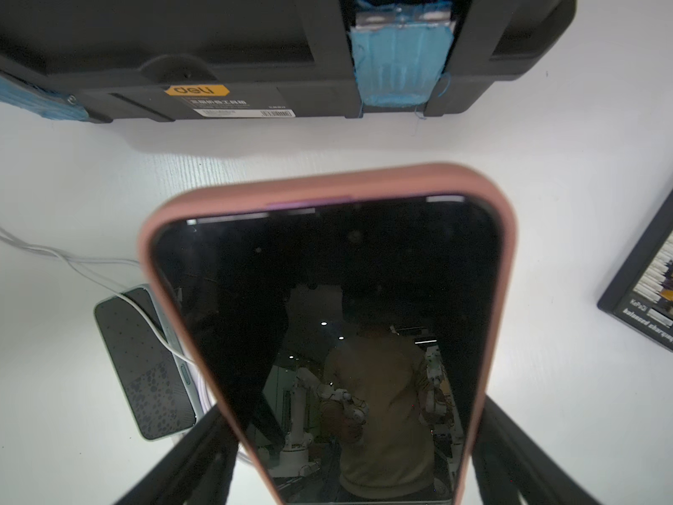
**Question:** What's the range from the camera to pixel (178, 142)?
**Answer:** It's about 0.294 meters away.

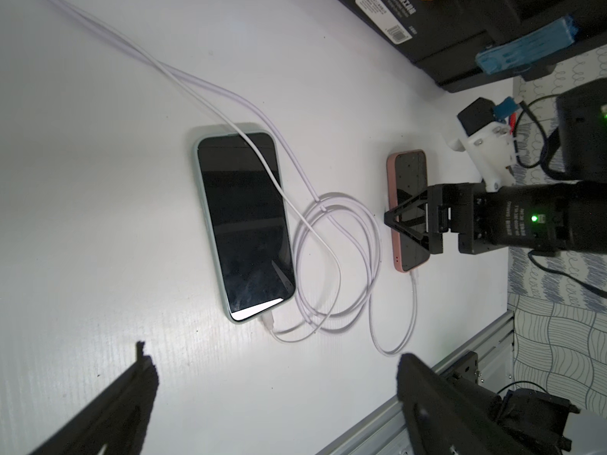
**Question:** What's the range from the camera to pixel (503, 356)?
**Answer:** It's about 0.602 meters away.

